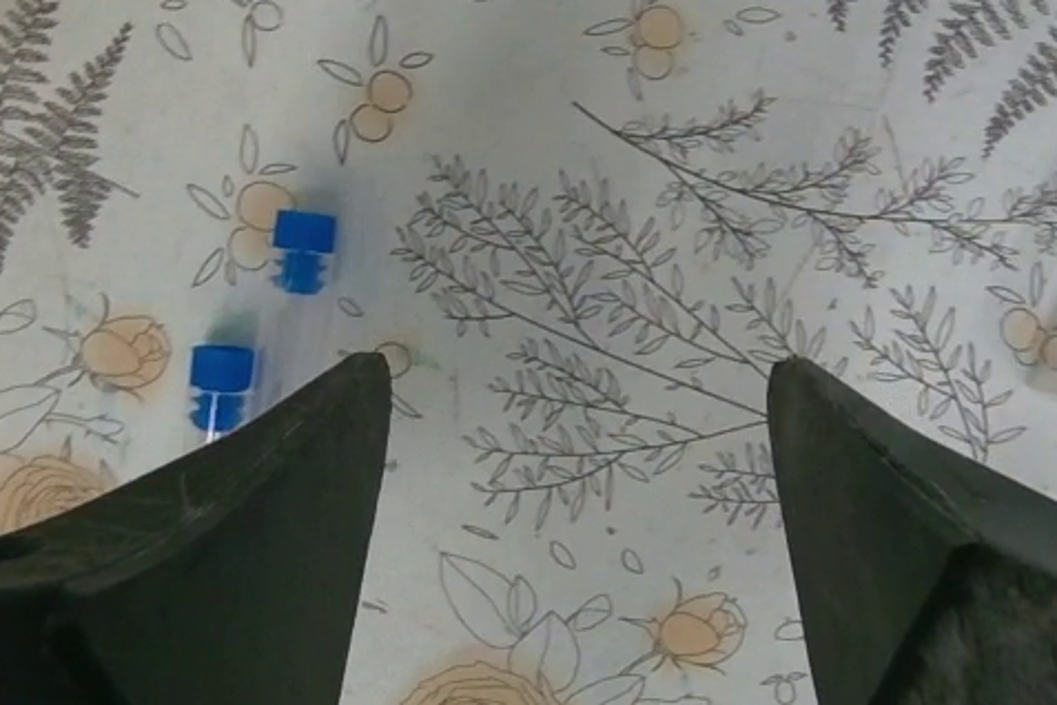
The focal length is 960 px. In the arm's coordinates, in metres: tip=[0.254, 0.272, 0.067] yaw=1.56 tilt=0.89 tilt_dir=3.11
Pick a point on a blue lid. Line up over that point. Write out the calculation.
Blue lid: pixel (302, 229)
Where the gripper would land: (574, 349)
Error right in the picture ≈ -0.056 m
Error up in the picture ≈ 0.025 m
Picture right, in the arm's axes = (cos(yaw), sin(yaw)) = (cos(1.56), sin(1.56)) = (0.011, 1.000)
Picture up, in the arm's axes = (-sin(yaw), cos(yaw)) = (-1.000, 0.011)
Move = error right × picture right + error up × picture up = -0.056 × (0.011, 1.000) + 0.025 × (-1.000, 0.011) = (-0.026, -0.056) m
Target = tip + move = (0.254, 0.272) + (-0.026, -0.056) = (0.228, 0.216) m
Length of the move = √((-0.026)² + (-0.056)²) = 0.062 m
Lined up before the move (within 0.02 m)? 0.062 ≥ 0.02, so no
